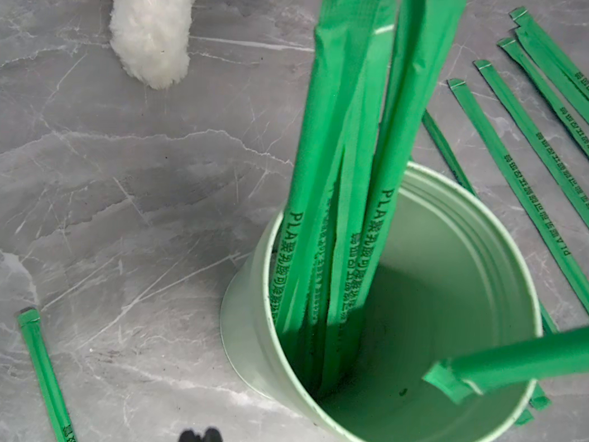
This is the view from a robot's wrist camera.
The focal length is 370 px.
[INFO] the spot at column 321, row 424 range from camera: 5.4 inches
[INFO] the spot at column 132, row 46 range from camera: 10.8 inches
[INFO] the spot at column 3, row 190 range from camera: 10.0 inches
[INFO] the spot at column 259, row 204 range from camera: 12.2 inches
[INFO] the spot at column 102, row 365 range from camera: 9.5 inches
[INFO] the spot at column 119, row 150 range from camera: 11.4 inches
